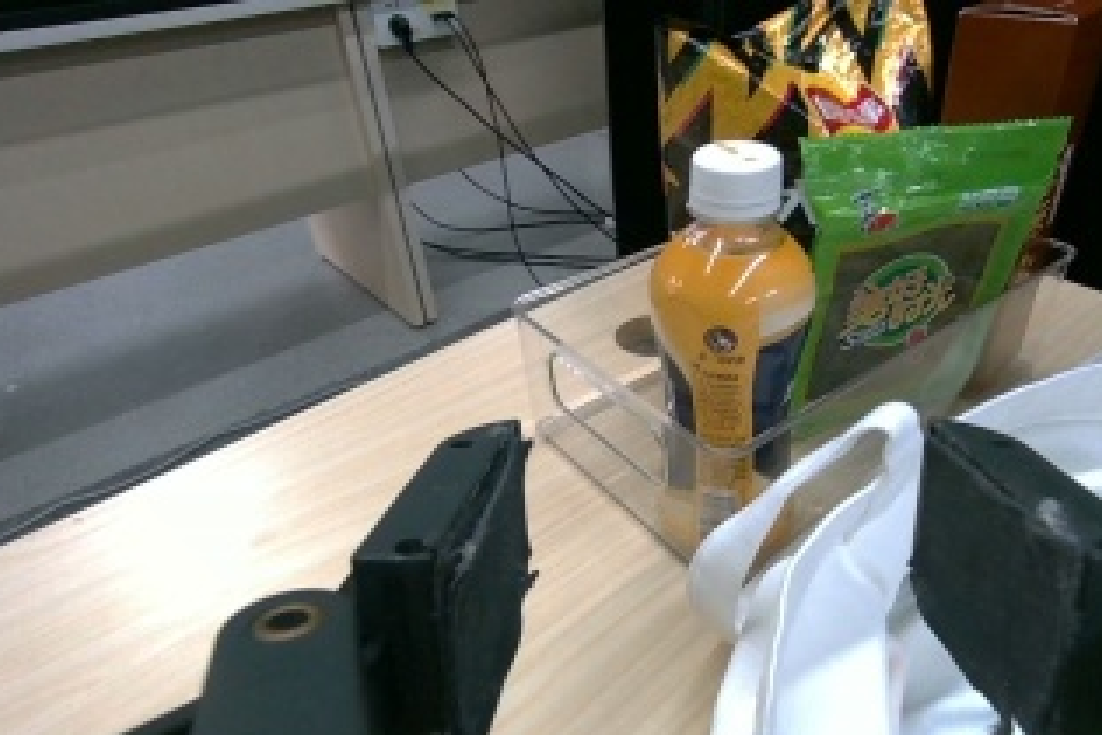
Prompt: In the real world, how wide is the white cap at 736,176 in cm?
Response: 2.9 cm

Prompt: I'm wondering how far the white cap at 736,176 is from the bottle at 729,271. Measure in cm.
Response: 3.0 cm

